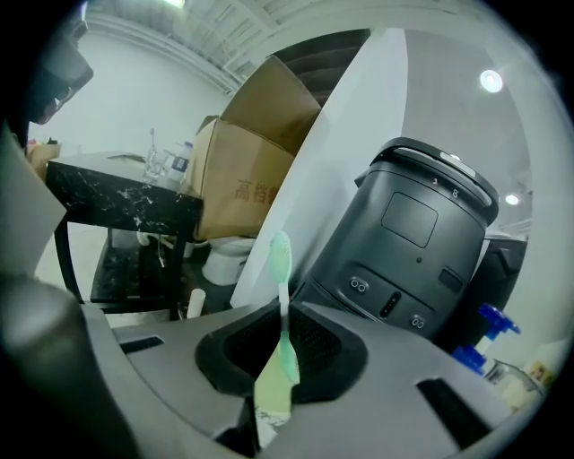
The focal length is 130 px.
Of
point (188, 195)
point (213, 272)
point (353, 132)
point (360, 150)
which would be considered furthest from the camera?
point (213, 272)

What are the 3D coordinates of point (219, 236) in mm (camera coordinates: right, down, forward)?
(-318, 25, 585)

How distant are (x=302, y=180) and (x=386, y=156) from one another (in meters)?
0.319

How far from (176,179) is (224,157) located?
0.273 meters

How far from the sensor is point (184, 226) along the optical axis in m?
0.416

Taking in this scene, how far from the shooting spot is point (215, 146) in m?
0.401

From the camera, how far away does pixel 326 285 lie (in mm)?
457

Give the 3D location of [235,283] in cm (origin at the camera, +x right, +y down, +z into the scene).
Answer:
(-40.5, 40.6, 96.0)

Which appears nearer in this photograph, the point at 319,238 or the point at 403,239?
the point at 403,239

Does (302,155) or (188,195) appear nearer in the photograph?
(188,195)

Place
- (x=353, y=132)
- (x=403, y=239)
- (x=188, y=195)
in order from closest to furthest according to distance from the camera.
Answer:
(x=403, y=239) → (x=188, y=195) → (x=353, y=132)

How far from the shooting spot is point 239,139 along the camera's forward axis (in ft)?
1.455

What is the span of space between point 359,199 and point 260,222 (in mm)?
477

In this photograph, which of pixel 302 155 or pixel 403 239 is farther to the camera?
pixel 302 155

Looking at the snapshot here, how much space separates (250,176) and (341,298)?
0.589m

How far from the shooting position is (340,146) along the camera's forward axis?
500 millimetres

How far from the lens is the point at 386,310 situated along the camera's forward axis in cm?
32.8

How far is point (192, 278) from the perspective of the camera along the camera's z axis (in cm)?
82.6

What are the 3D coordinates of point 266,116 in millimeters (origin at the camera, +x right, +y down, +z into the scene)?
(-81, -434, 417)

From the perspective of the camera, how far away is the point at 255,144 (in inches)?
19.64

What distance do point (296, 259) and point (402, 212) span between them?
0.531 meters

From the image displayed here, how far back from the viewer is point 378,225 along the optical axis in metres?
0.374

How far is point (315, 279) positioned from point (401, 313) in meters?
0.322
